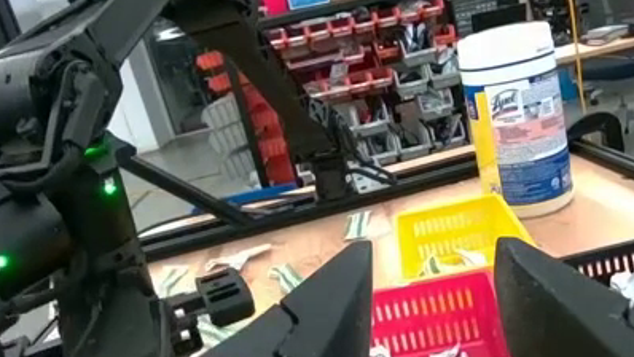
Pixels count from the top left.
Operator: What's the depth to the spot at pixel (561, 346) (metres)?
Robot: 0.071 metres.
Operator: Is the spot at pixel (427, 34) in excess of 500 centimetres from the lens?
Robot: Nope.
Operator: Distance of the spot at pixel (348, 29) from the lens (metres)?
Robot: 2.241 metres.
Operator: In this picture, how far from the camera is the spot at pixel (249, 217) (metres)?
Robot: 0.763 metres.
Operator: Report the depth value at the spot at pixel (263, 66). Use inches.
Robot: 23.4 inches.
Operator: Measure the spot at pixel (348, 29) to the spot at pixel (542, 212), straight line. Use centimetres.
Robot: 182.1 centimetres.
